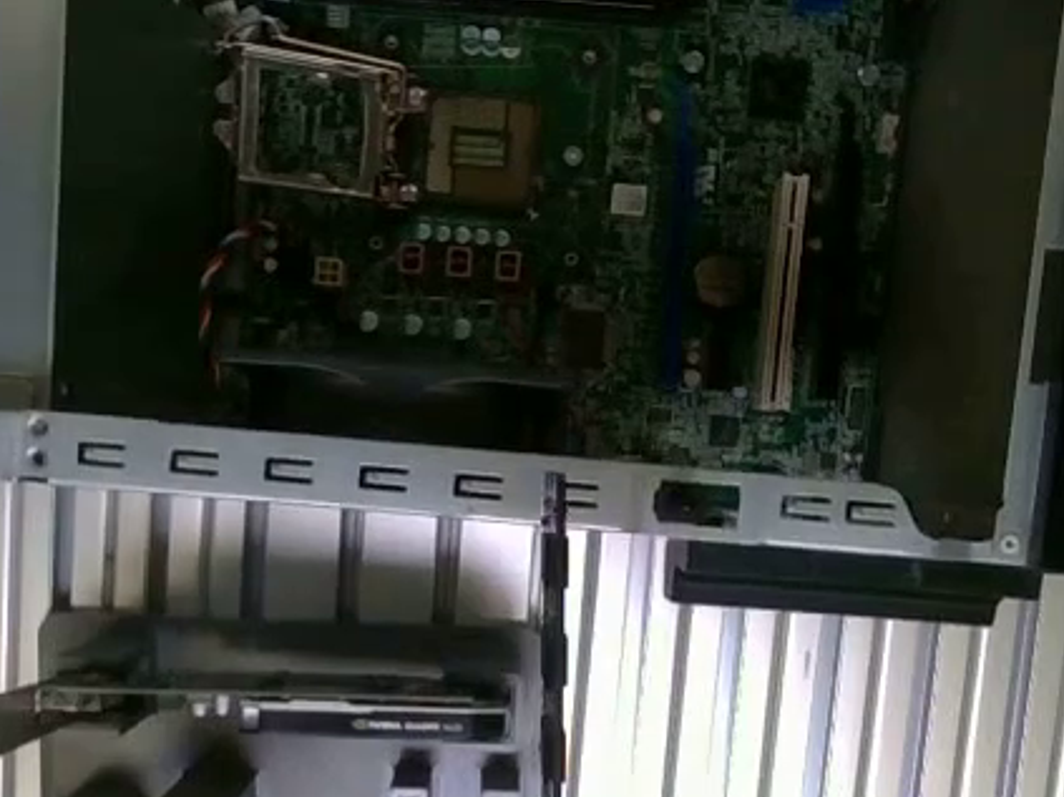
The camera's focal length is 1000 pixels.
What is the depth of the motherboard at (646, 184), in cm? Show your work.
Physical size ≈ 24.8 cm
Edges: (224, 148), (891, 206)
Size in pixels = √((891 - 224)² + (206 - 148)²) = 670 px
Depth = focal length · physical size / size in pixels = 1000 · 24.8 / 670 = 37.0 cm
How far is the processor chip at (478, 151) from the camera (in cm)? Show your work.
Physical size ≈ 4.1 cm
Edges: (427, 147), (535, 156)
Size in pixels = √((535 - 427)² + (156 - 147)²) = 108 px
Depth = focal length · physical size / size in pixels = 1000 · 4.1 / 108 = 38.0 cm
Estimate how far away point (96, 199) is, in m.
0.262
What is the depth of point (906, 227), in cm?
36.4
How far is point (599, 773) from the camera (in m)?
0.408
